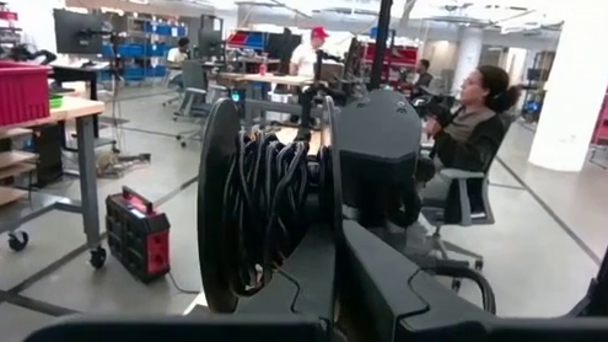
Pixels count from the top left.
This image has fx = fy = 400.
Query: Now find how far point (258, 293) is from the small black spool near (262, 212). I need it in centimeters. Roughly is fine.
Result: 4 centimetres
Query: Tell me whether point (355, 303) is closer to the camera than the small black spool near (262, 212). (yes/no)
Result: yes
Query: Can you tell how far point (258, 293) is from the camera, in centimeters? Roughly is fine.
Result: 6 centimetres
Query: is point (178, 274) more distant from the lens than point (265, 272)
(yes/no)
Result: yes
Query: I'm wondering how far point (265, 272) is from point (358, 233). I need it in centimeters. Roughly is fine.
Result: 3 centimetres
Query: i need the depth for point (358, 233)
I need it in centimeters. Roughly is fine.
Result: 10 centimetres
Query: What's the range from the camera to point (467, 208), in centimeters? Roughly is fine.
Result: 250 centimetres
